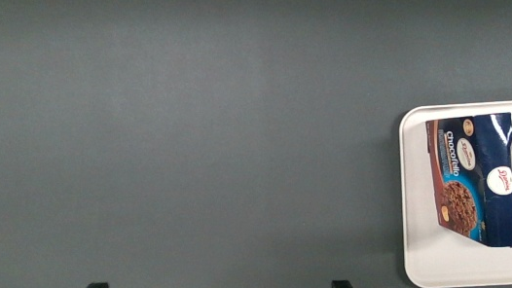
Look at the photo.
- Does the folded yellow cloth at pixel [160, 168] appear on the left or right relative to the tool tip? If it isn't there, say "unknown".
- unknown
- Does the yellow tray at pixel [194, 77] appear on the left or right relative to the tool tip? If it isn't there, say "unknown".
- unknown
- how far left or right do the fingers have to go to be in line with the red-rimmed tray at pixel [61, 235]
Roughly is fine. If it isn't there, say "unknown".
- unknown
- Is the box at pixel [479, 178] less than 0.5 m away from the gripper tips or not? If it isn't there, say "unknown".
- yep
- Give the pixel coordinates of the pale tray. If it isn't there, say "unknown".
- [417, 242]
